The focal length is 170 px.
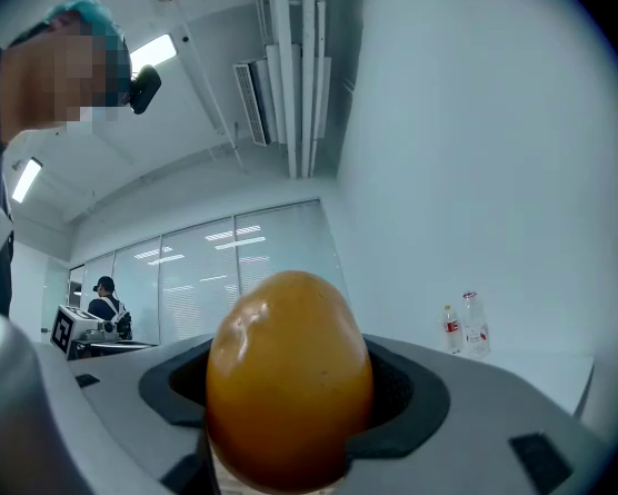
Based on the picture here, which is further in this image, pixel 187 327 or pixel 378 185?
pixel 187 327

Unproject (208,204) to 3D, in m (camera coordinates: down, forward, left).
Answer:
(-0.621, 2.068, 1.397)

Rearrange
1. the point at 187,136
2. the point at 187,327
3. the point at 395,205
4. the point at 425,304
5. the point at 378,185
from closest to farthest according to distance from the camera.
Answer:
1. the point at 425,304
2. the point at 395,205
3. the point at 378,185
4. the point at 187,327
5. the point at 187,136

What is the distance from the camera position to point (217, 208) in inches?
80.57

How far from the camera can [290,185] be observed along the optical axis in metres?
2.21

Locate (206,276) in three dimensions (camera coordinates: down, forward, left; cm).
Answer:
(34.0, 173.9, 120.4)

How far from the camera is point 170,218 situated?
1974 millimetres

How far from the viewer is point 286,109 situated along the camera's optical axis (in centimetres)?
133.8

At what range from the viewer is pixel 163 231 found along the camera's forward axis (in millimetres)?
1881

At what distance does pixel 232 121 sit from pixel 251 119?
2.367 feet

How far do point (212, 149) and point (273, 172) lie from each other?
44.27 inches

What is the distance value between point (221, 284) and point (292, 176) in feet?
5.47

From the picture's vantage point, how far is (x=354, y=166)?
1.65 meters

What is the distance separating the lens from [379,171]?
1.23 metres

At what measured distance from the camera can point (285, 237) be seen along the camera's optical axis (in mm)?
1947

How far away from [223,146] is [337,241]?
2.28m

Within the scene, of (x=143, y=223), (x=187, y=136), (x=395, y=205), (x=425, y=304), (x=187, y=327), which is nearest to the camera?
(x=425, y=304)

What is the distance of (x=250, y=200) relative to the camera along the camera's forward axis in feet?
6.90

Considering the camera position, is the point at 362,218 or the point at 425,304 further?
the point at 362,218

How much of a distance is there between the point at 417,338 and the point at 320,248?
1.27 metres

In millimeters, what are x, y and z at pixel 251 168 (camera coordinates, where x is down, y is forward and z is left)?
(-1195, 2296, 839)

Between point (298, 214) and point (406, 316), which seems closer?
point (406, 316)

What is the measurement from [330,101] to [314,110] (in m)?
0.60
